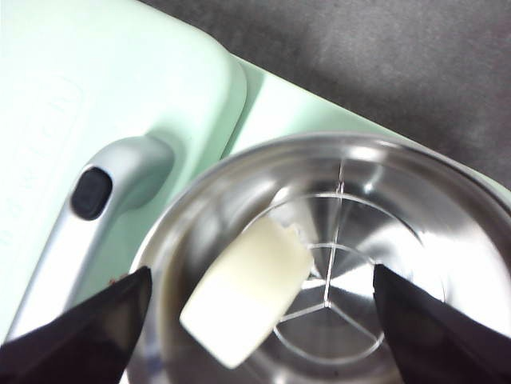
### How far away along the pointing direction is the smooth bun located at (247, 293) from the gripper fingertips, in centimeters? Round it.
The smooth bun located at (247, 293): 1 cm.

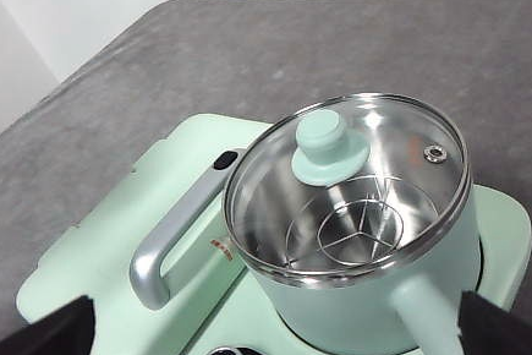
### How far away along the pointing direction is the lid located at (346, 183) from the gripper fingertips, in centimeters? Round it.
The lid located at (346, 183): 22 cm.

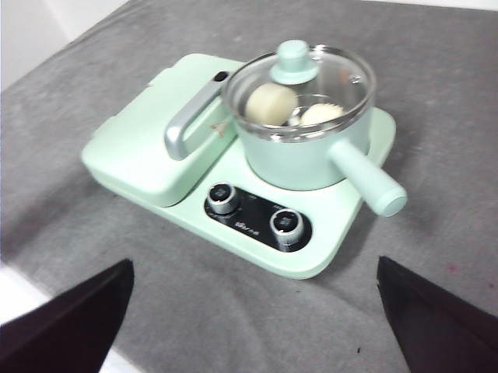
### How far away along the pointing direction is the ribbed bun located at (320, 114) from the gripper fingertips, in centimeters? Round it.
The ribbed bun located at (320, 114): 27 cm.

